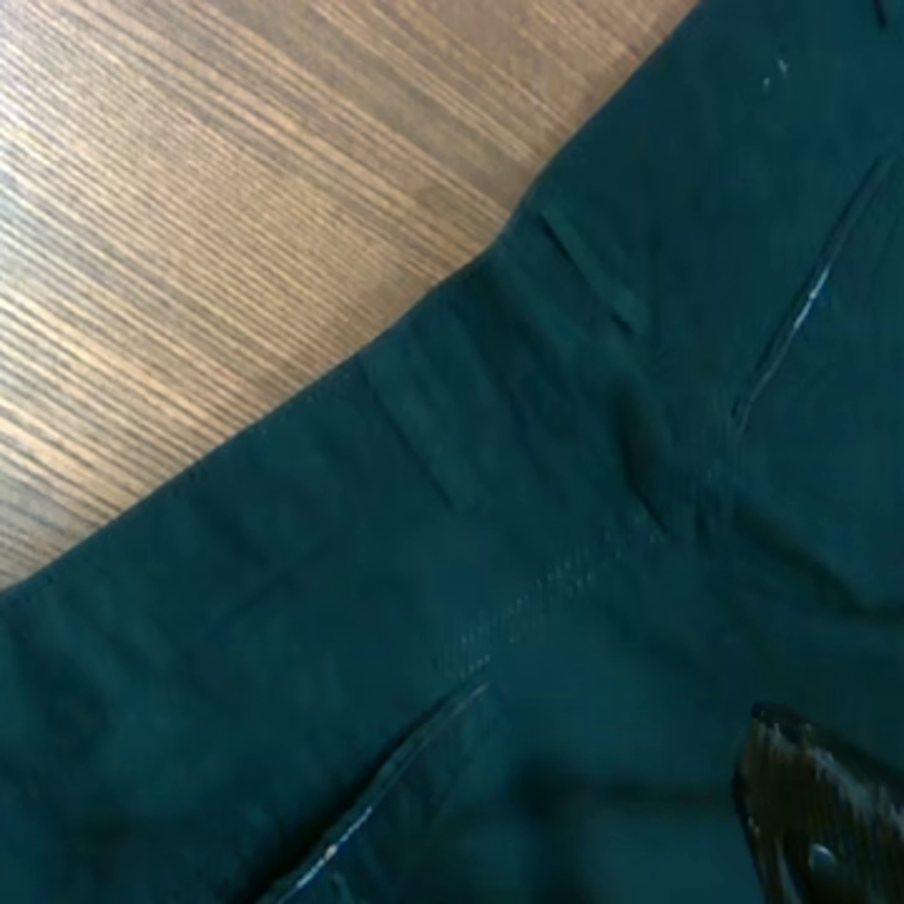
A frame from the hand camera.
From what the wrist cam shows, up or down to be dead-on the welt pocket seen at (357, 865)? Down
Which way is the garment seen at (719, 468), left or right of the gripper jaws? Right
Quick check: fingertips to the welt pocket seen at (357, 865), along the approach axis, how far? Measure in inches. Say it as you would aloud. Three inches
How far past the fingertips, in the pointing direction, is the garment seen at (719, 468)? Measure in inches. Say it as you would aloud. Six inches
